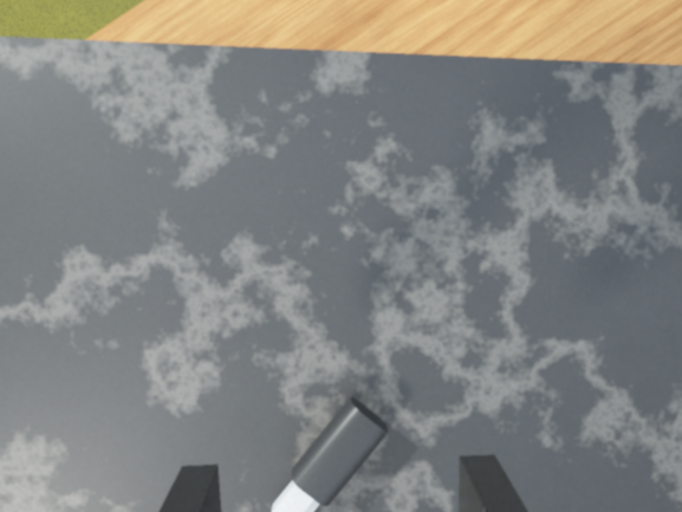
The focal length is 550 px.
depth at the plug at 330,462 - 0.194 metres.
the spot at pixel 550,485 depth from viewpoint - 0.213 metres.
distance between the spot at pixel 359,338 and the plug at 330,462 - 0.046 metres.
